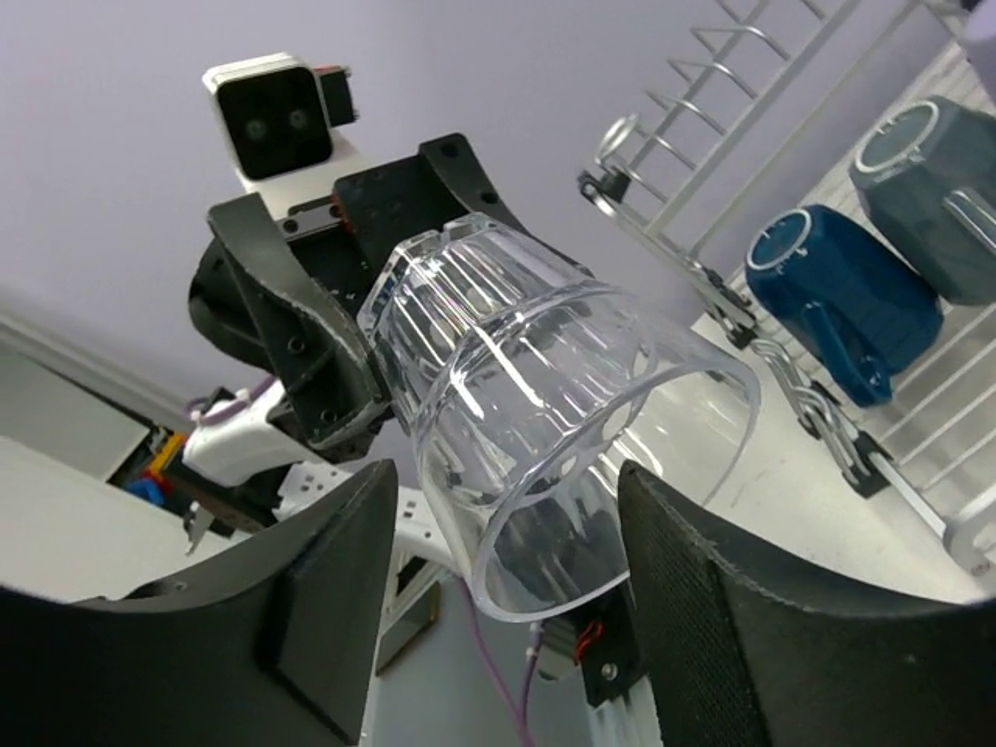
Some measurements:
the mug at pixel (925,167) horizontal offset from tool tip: 22 cm right
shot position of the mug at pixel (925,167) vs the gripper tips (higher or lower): higher
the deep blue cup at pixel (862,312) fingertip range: 31 cm
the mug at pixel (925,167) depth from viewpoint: 32 cm
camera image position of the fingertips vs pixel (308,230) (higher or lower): lower
